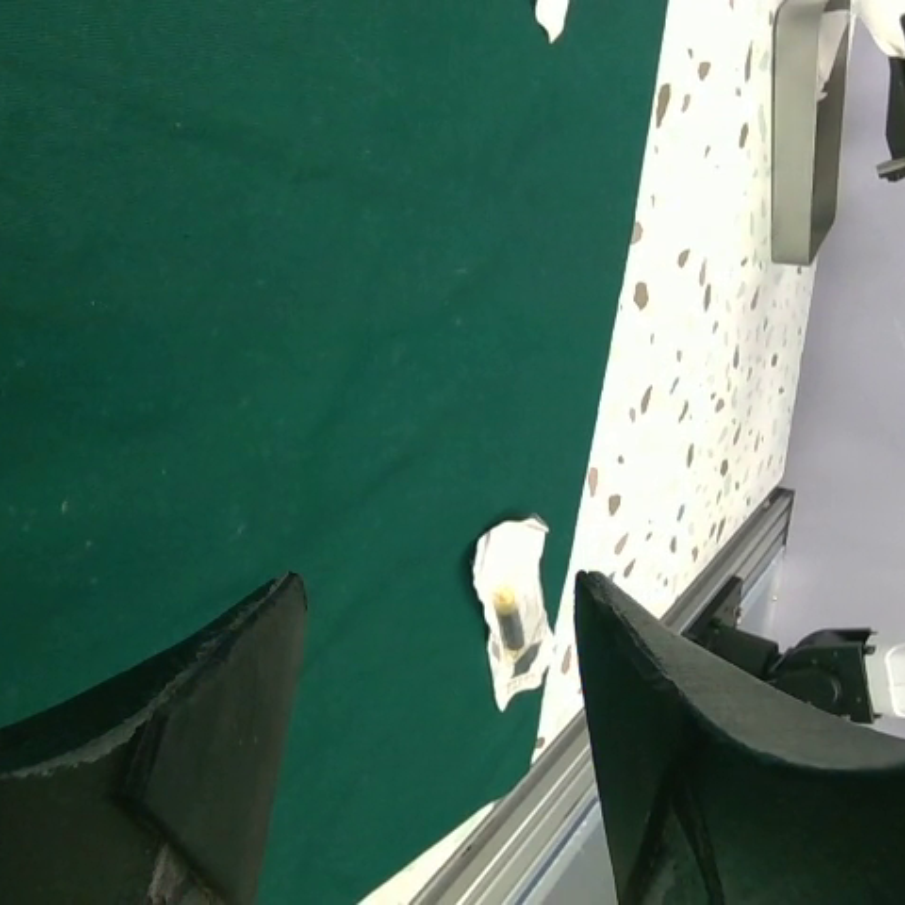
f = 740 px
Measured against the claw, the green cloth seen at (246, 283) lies left.
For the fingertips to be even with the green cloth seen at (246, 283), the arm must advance 9.2 cm.
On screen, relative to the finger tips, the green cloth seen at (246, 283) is higher.
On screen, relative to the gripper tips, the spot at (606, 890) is lower.
